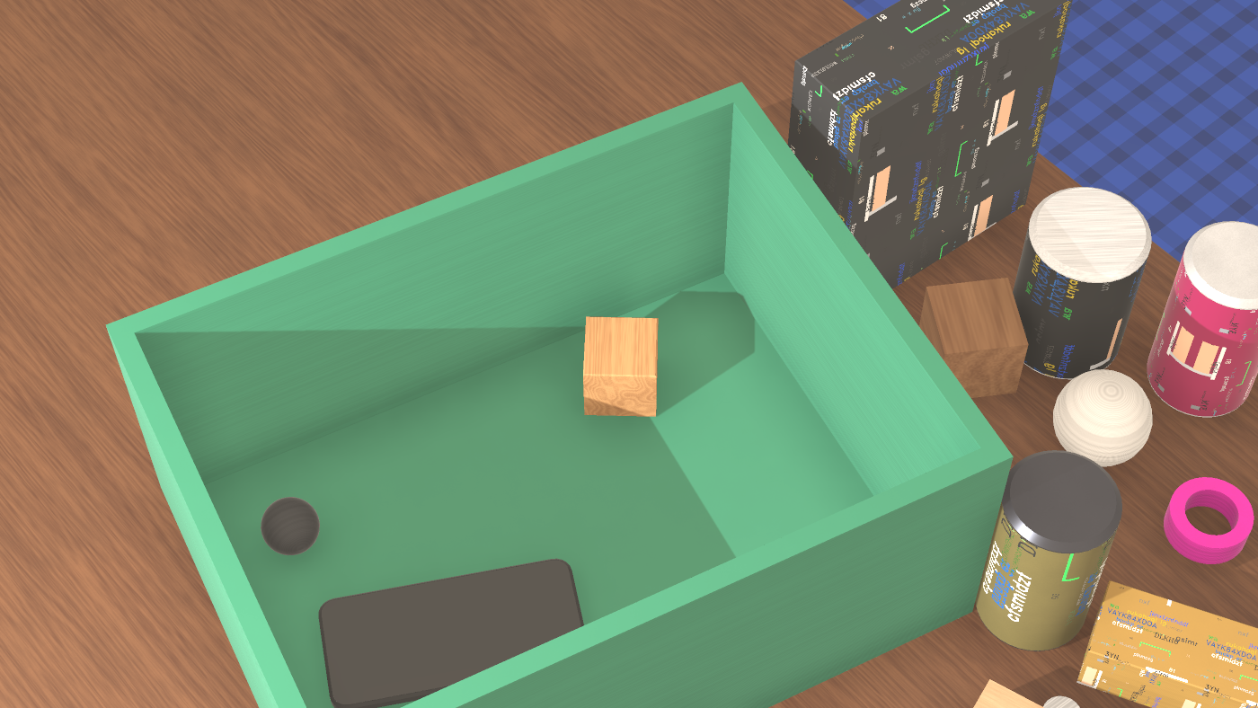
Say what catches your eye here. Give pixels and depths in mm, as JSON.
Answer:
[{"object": "ball", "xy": [1102, 417], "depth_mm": 1290}, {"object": "phone", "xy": [441, 631], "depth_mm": 1256}]

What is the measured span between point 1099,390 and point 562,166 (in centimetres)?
35.0

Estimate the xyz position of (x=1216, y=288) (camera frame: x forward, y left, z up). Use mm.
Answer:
(1261, -344, 38)

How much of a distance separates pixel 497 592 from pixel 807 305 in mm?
253

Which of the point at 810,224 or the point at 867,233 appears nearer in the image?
the point at 810,224

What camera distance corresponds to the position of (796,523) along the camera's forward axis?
1.307 metres

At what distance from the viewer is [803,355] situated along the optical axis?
4.389 feet

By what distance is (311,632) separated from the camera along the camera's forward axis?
126.5 cm

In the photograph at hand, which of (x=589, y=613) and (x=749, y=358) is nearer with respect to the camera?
(x=589, y=613)

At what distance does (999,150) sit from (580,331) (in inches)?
11.50

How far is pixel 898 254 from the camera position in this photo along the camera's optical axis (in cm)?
138.4

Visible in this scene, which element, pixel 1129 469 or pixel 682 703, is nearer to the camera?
pixel 682 703

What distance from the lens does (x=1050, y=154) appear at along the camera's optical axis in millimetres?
2581

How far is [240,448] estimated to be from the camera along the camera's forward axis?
1313 mm

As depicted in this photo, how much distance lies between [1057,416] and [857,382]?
5.32 inches

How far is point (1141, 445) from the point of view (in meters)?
1.305

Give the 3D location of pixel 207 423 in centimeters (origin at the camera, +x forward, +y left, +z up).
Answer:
(127.8, 25.1, -4.1)

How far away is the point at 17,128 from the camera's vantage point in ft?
4.914
